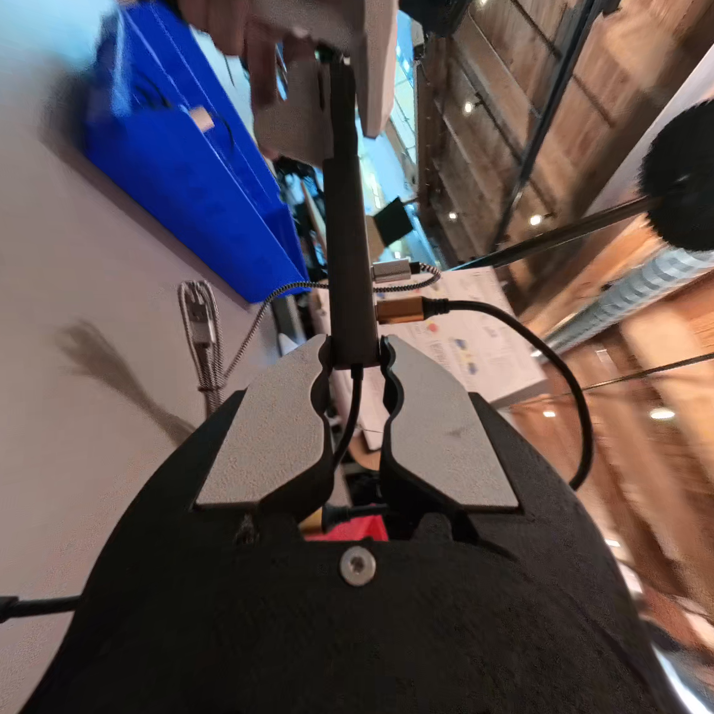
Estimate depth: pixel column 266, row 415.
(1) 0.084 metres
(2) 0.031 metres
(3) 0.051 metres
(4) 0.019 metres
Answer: 1
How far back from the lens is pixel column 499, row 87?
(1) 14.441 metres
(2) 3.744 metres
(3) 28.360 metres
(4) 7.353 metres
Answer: 2
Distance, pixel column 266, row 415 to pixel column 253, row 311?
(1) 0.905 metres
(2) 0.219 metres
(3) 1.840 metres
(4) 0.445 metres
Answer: 4
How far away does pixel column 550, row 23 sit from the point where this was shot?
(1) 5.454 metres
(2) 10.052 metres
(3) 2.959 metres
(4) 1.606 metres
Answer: 3
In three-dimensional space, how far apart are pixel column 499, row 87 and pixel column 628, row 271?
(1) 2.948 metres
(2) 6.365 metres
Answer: 1
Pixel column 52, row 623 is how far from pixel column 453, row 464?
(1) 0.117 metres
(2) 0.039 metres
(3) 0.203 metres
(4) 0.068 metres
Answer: 3
